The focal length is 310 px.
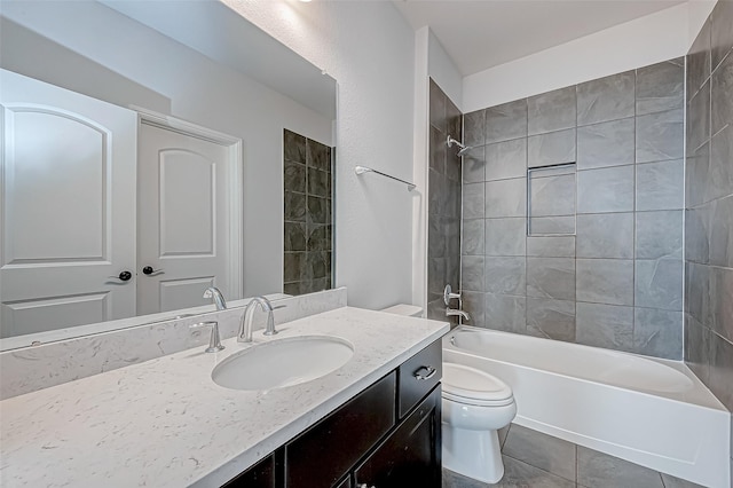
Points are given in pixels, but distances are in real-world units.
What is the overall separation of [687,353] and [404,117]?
2.31 meters

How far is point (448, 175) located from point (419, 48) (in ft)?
3.09

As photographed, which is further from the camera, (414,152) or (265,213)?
(414,152)

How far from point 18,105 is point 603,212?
2.90m

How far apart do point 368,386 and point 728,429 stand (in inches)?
71.8

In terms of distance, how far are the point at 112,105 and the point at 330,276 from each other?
974 millimetres

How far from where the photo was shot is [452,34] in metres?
2.25

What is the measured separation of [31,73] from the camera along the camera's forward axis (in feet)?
2.13

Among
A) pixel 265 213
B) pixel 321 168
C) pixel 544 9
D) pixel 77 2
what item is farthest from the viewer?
pixel 544 9

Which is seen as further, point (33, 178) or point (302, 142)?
point (302, 142)

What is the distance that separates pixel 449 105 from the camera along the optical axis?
256cm

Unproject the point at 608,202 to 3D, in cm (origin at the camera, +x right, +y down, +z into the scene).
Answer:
(173, -30, 223)

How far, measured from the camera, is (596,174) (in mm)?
2268

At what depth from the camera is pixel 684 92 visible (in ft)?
6.56

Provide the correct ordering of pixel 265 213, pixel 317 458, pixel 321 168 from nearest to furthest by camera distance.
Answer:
1. pixel 317 458
2. pixel 265 213
3. pixel 321 168

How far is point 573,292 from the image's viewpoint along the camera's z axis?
235 centimetres

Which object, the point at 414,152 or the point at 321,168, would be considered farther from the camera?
the point at 414,152

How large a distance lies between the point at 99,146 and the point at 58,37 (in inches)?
9.1

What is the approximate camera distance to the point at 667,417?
154cm

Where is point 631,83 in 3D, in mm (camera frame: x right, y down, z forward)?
(1833, -1112, 2154)

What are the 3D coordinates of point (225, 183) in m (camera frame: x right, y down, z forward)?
(-0.47, -0.20, 1.03)

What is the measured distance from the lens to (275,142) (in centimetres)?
124

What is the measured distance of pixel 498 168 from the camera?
104 inches
